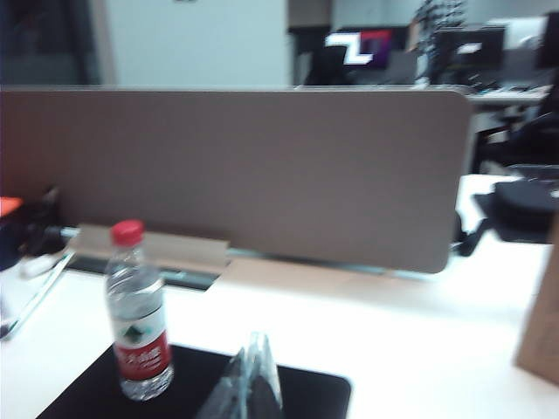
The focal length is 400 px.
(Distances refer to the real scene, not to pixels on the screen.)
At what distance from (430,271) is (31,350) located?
66.2cm

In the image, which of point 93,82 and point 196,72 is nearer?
point 196,72

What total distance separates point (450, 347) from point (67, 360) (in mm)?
554

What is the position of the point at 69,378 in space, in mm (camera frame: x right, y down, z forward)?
(-294, 233, 544)

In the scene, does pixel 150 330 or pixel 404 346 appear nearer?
pixel 150 330

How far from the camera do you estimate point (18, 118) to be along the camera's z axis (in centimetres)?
86.9

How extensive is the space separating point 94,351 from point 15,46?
3.317 metres

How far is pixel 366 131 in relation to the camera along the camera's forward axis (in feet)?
2.150

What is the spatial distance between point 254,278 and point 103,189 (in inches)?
15.66

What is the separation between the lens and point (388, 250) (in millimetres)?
729

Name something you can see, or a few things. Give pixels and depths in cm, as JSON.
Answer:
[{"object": "bottle", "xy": [137, 323], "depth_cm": 45.8}]

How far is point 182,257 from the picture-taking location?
83.1cm

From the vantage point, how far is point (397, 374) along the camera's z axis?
1.754 feet

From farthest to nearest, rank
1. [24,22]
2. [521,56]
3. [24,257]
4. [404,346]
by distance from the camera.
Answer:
1. [521,56]
2. [24,22]
3. [24,257]
4. [404,346]

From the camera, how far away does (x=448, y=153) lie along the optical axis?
63.0cm

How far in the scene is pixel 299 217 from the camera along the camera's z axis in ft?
2.488

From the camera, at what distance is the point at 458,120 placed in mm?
608

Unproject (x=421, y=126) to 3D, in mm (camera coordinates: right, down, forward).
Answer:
(215, -129, 627)
